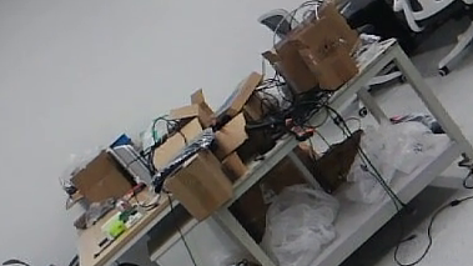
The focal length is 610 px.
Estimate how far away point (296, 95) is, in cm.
285.5
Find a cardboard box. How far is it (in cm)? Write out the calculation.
Position in the image: (202, 187)
Edge pixels: (183, 166), (222, 205)
Span in the image = √((222 − 183)² + (205 − 166)²) = 55 px
True span ≈ 22.1 cm
Distance from the camera = focal length × true span ÷ span in the image = 610 × 22.1 ÷ 55 = 245.1 cm
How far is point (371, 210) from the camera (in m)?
2.75
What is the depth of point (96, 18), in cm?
456.9
